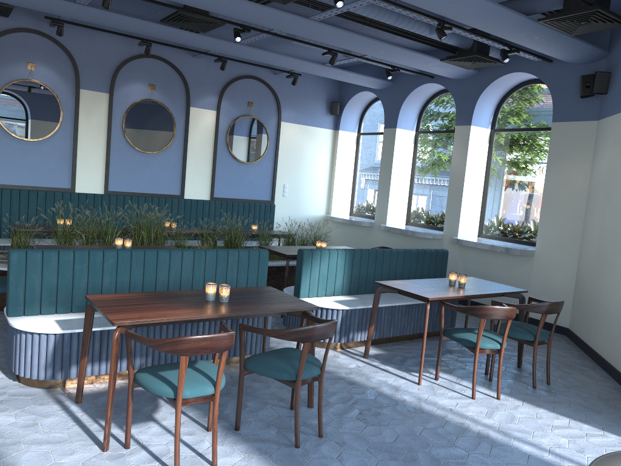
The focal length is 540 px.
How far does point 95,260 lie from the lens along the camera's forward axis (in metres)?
4.26

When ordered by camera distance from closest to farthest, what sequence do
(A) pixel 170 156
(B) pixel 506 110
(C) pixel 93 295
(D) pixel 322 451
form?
(D) pixel 322 451, (C) pixel 93 295, (B) pixel 506 110, (A) pixel 170 156

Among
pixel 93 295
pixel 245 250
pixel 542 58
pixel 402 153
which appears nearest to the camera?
pixel 93 295

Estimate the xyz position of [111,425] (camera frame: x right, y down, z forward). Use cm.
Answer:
(-126, 122, 341)

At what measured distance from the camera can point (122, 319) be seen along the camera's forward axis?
10.2ft

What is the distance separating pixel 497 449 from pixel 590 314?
321cm

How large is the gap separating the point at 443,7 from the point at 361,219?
550 centimetres

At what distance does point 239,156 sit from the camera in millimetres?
9572

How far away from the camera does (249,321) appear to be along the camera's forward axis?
4.67 meters

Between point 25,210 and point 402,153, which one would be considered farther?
point 402,153

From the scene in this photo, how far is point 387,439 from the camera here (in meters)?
3.55

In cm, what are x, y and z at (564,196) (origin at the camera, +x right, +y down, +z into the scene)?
(323, -46, 684)

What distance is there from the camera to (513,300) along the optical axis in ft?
24.3

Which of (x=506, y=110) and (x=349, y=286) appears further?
(x=506, y=110)

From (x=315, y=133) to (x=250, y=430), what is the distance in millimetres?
7663

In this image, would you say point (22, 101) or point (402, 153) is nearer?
point (22, 101)

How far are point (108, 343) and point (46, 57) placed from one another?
5407 millimetres

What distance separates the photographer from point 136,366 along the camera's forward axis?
414 centimetres

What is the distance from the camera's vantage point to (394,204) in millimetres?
9543

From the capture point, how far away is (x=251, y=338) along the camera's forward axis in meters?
4.73

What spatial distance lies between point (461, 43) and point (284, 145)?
4.01 meters

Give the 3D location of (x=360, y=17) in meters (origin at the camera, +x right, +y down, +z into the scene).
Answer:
(0.65, -2.80, 7.00)

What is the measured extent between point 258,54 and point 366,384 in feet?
17.5
